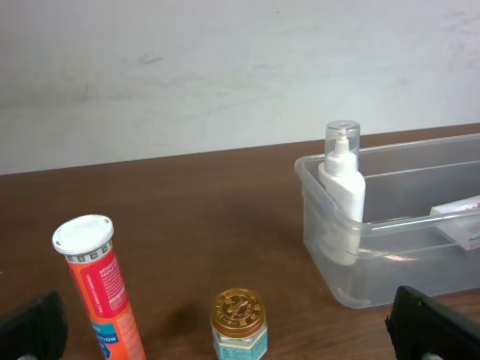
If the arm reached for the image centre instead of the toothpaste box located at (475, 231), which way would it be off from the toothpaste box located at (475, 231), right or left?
Left.
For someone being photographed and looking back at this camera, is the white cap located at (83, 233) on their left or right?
Right.
